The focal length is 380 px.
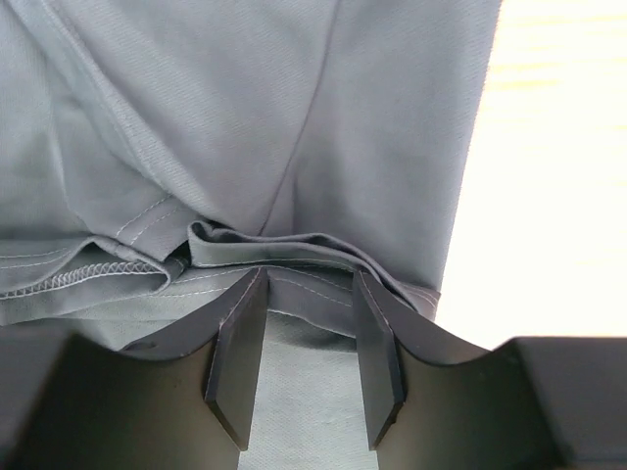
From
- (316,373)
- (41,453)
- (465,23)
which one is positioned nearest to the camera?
(41,453)

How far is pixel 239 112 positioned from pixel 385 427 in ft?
0.41

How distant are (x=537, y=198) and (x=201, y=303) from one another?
0.15m

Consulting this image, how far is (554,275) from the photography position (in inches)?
6.67

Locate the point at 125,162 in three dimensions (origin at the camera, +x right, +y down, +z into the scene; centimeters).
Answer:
(-7.7, -3.0, 15.6)

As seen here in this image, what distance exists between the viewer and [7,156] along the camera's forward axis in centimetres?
16.5

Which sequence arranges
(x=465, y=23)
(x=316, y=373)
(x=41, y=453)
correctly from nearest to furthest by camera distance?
1. (x=41, y=453)
2. (x=465, y=23)
3. (x=316, y=373)

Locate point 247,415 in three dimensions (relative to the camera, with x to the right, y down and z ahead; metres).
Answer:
(-0.020, 0.054, 0.114)

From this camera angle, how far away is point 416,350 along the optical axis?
7.3cm

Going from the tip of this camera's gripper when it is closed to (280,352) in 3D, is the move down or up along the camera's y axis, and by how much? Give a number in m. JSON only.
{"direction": "down", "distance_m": 0.037}

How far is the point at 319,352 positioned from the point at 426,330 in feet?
0.32

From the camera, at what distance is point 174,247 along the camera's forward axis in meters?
0.15

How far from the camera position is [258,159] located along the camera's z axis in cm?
15.8

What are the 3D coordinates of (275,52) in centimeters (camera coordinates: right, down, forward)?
(-1.6, -7.2, 15.2)

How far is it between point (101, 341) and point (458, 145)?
18.3cm

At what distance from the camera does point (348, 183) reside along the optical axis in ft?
0.52

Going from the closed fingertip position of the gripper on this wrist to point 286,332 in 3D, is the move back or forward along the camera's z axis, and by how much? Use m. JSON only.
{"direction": "forward", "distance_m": 0.024}

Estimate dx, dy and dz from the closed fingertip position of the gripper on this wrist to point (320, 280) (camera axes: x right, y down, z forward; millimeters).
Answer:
(5, 1, 10)

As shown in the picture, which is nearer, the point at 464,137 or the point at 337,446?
the point at 464,137

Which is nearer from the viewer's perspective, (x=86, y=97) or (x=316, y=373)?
(x=86, y=97)

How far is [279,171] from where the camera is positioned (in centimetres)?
16.0

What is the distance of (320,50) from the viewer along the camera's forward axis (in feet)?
0.49

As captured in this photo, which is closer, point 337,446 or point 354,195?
point 354,195

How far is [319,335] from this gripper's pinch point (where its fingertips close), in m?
0.04

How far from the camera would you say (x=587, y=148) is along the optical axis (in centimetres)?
15.7

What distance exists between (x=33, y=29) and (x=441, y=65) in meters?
0.16

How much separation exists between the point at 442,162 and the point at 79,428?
142 mm
